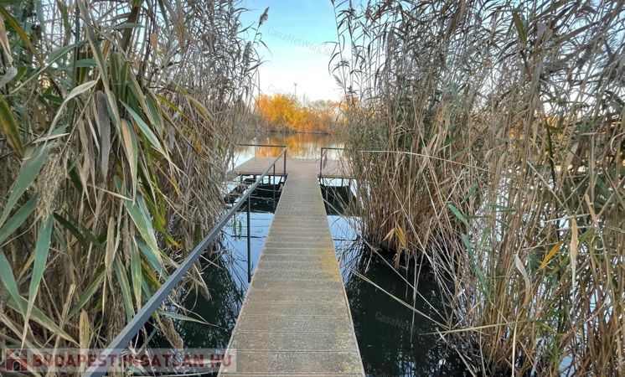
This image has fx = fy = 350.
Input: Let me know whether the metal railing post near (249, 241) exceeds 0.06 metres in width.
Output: No
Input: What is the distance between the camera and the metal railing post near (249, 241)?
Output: 3.81 metres
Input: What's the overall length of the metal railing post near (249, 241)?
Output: 0.93 metres
